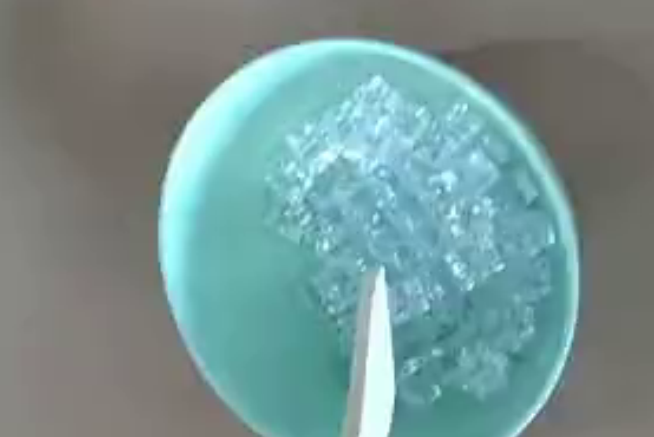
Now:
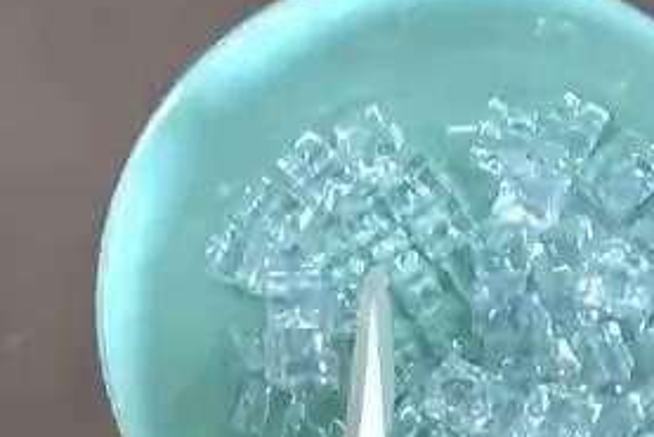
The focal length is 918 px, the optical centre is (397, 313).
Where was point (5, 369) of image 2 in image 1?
[129, 232]
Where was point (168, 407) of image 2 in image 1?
[204, 285]
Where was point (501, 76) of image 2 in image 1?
[438, 98]
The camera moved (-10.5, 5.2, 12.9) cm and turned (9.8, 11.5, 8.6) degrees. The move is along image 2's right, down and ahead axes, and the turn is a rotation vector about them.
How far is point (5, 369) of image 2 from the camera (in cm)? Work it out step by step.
In image 1: (129, 232)
Lens distortion: small
Without the rotation = (129, 232) rotated by (-9.8, -11.5, -8.6) degrees = (-85, 449)
Shift in x = -85 - 5 = -90 px
Pixels from centre = -85 - 397 = -482 px
Depth = (focal length · move right - pixels from centre · move ahead) / shift = (918 · (-10.5) - (-482) · 12.9) / (-90) = (-9639 - (-6217.8)) / (-90) = -3421.2 / (-90) = 38.0 cm
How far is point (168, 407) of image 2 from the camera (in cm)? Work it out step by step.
In image 1: (204, 285)
Lens distortion: small
Without the rotation = (204, 285) rotated by (-9.8, -11.5, -8.6) degrees = (7, 493)
Shift in x = 7 - 168 = -161 px
Pixels from centre = 7 - 397 = -390 px
Depth = (focal length · move right - pixels from centre · move ahead) / shift = (918 · (-10.5) - (-390) · 12.9) / (-161) = (-9639 - (-5031)) / (-161) = -4608 / (-161) = 28.6 cm
